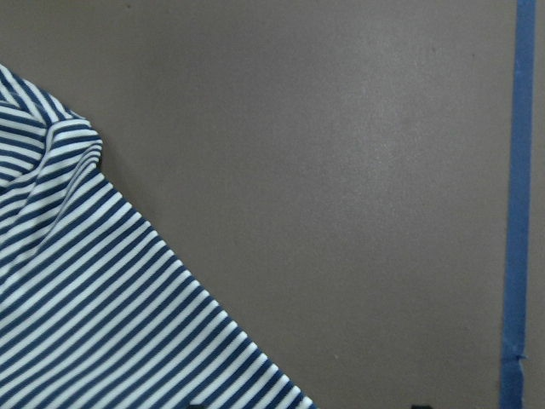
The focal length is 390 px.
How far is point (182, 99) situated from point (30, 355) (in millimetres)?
137

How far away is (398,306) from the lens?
0.177 metres

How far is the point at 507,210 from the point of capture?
0.620 feet

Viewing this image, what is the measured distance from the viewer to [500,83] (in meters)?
0.207

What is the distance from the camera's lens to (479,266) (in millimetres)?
182

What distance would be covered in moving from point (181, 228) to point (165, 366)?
6.1cm

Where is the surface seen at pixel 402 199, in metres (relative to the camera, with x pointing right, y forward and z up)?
(0.062, 0.190, 0.002)

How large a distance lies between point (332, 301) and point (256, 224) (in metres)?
0.049

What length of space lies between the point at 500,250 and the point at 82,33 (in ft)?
0.793

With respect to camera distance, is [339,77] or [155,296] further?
[339,77]

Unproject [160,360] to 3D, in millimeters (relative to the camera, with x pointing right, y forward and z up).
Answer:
(-48, 169, -67)

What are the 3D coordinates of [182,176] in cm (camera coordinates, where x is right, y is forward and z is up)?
(-4.5, 19.3, 1.3)

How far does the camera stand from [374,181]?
0.193 meters

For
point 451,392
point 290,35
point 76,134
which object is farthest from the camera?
point 290,35

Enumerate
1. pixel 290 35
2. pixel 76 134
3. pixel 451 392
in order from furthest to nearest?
1. pixel 290 35
2. pixel 76 134
3. pixel 451 392

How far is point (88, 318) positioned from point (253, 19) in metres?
0.173

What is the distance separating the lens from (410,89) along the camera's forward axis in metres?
0.206

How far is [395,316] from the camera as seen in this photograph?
0.578 ft

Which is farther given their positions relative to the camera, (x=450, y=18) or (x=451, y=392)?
(x=450, y=18)

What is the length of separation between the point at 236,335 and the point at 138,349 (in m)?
0.042

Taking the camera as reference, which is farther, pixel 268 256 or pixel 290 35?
pixel 290 35

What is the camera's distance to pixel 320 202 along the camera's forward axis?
0.622 ft

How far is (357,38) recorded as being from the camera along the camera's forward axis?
0.702 ft
